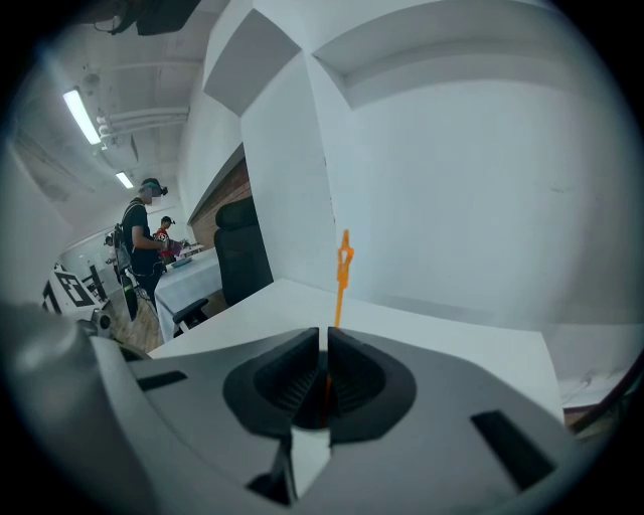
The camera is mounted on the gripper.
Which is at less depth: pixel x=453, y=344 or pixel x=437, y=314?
Pixel x=453, y=344.
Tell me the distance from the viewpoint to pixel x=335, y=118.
Approx. 322 mm.
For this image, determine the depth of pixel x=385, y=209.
Approx. 438 mm.
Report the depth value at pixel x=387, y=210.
Approx. 435 mm.
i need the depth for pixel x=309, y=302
Approx. 430 mm.
